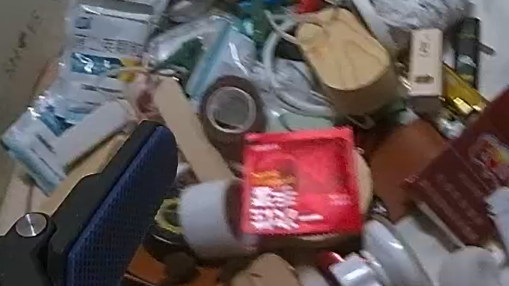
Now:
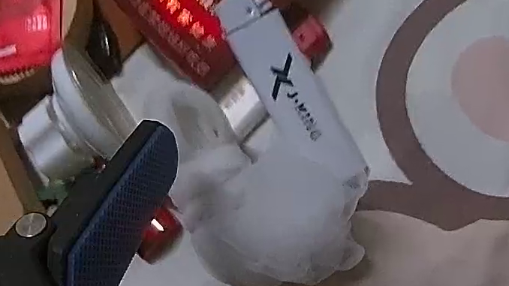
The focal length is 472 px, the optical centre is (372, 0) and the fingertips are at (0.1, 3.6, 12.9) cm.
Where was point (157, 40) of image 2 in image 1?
[441, 217]
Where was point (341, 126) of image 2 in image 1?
out of view
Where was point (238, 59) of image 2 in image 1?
[499, 232]
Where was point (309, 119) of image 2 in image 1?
out of view
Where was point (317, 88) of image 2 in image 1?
out of view
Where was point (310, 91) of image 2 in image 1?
out of view
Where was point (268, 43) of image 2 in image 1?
out of view
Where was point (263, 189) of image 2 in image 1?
out of view
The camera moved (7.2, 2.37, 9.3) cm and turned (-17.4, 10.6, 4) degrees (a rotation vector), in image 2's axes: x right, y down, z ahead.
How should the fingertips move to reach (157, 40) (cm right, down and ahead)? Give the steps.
In image 1: (441, 217)
Lens distortion: too large to triangulate
Estimated depth ~ 14.9 cm
Right of the camera ~ -7.4 cm
Down from the camera ~ 1.4 cm
Offset = (right, down, depth) - fingertips = (-7.4, 1.4, 14.9) - (0.1, 3.6, 12.9) = (-7.5, -2.2, 2.0) cm
Between the fingers? no
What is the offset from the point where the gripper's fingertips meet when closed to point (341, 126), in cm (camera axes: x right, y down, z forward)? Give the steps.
In image 1: out of view, so can't triangulate
Estimated depth ~ 15.5 cm
Right of the camera = (x - centre x) * depth / focal length = (341 - 372) * 15.5 / 472 = -1.0 cm
Down from the camera = (y - centre y) * depth / focal length = (126 - 0) * 15.5 / 472 = 4.1 cm
Offset = (right, down, depth) - fingertips = (-1.0, 4.1, 15.5) - (0.1, 3.6, 12.9) = (-1.1, 0.5, 2.6) cm
Between the fingers? no
